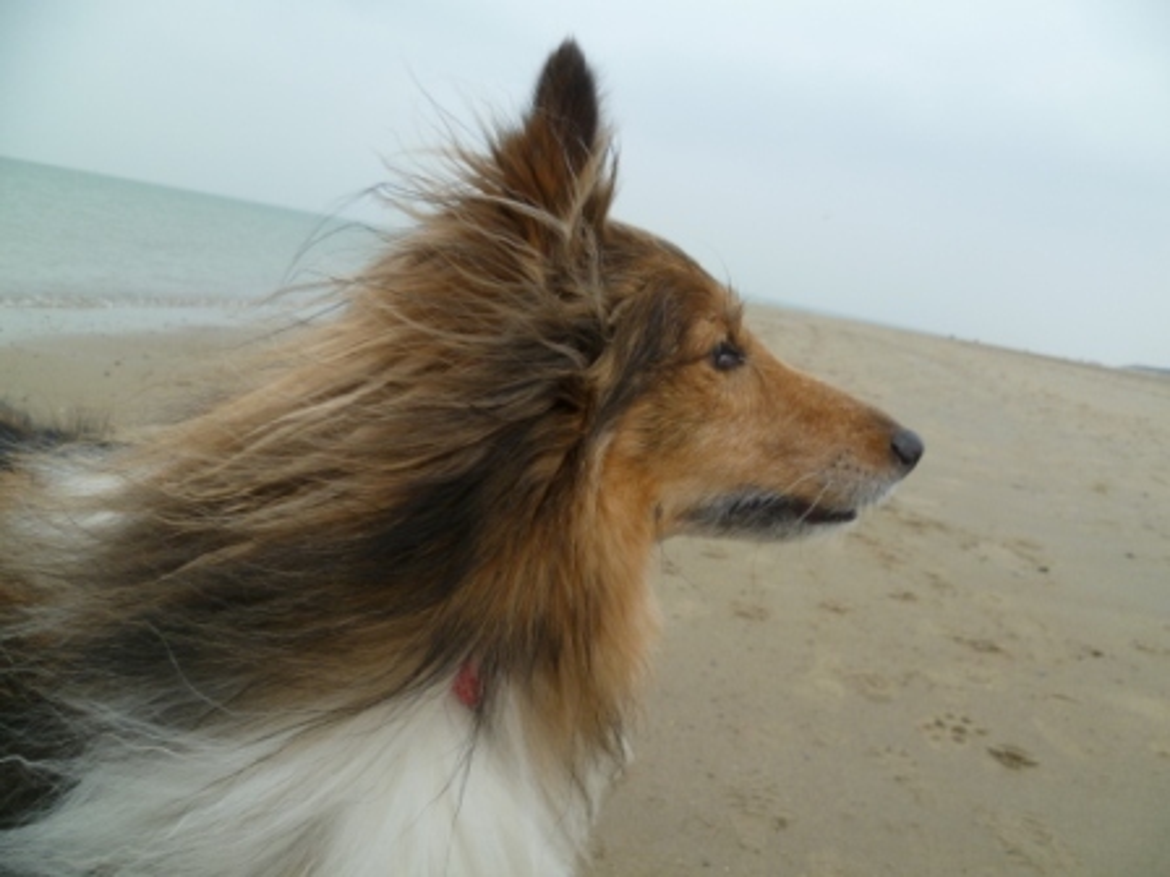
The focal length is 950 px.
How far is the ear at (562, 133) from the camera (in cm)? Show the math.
Edges: (563, 41), (562, 216)
Real size: about 9.1 cm
Size in pixels = sqrt((563 - 562)^2 + (216 - 41)^2) = 175 px
Distance from the camera = focal length * real size / size in pixels = 950 * 9.1 / 175 = 49.4 cm
